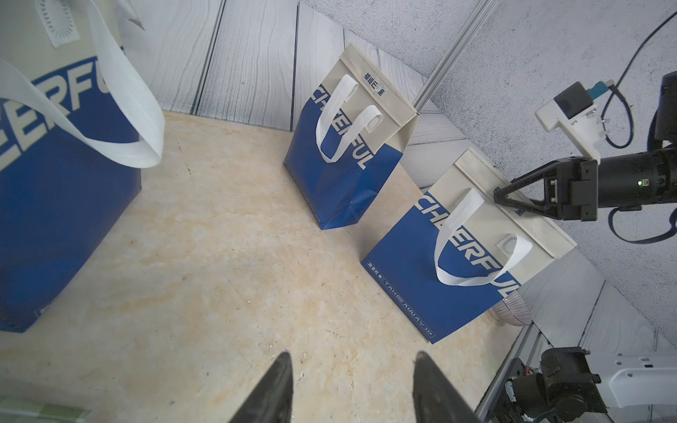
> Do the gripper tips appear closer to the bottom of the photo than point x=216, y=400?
no
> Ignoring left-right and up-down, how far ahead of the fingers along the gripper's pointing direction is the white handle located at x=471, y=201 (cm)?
27
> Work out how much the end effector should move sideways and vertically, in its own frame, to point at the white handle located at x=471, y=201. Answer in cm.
19 right and 4 down
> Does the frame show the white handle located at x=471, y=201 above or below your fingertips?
above
